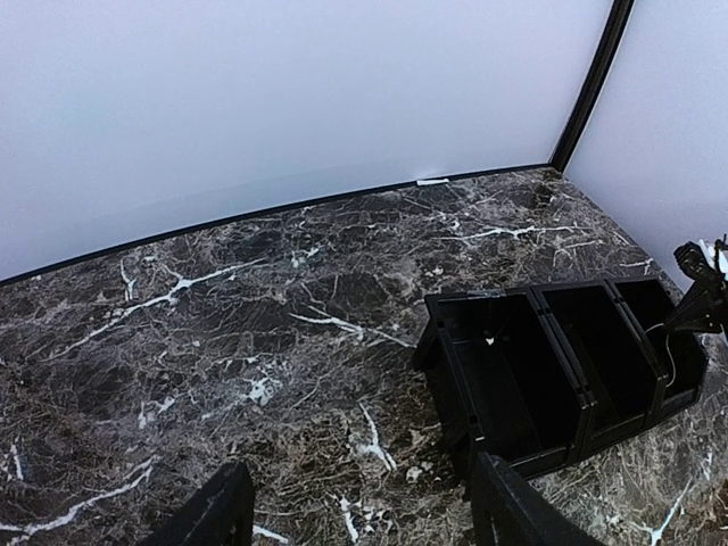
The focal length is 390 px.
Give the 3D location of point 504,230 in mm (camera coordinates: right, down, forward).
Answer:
(230, -68, 566)

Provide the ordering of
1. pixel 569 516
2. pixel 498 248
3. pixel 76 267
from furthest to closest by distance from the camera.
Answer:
pixel 498 248
pixel 76 267
pixel 569 516

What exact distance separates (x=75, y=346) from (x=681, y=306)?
68.4cm

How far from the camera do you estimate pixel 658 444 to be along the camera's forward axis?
0.337 metres

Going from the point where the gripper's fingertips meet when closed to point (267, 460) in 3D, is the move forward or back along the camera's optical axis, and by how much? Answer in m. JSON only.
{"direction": "forward", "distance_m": 0.212}

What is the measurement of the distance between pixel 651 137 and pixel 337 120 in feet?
2.025

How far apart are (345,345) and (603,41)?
0.767 m

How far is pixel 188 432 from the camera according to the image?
30.9cm

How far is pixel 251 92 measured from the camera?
1.372 feet

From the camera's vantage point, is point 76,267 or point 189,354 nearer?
point 189,354

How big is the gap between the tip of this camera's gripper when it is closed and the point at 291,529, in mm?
236

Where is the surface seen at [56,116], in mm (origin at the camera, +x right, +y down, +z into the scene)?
(-325, -172, 315)

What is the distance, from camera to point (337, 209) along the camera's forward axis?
1.786 ft

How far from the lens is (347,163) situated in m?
0.562

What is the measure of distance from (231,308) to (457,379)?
247mm

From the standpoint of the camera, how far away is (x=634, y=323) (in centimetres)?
35.5

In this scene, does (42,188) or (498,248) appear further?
(498,248)

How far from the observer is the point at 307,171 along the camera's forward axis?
542mm

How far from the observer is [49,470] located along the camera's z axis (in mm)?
251

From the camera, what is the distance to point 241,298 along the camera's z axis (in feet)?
1.375

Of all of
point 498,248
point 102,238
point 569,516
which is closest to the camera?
point 569,516

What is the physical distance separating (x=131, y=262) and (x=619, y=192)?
0.898 metres

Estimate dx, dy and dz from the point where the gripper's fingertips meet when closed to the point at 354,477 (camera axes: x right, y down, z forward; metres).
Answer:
(-0.003, 0.119, 0.212)

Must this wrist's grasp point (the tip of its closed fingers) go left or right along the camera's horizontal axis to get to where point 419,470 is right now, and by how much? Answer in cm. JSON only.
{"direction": "right", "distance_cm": 5.5}

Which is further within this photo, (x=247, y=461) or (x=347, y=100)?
(x=347, y=100)

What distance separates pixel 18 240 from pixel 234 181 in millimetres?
314

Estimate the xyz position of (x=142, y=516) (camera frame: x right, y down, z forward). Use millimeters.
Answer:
(-176, 202, 249)
